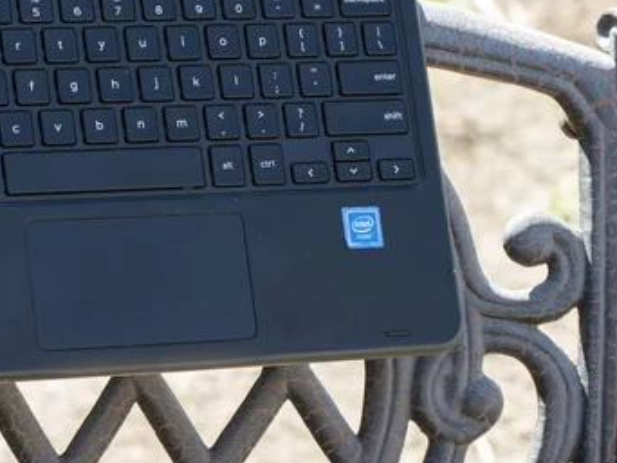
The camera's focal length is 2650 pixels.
* **the keyboard key at x=103, y=170 len (centimetres):** 9
* **length estimate for the laptop touchpad at x=139, y=281 (centimetres):** 10
* **the enter key at x=370, y=78 longest visible dimension (centimetres):** 3
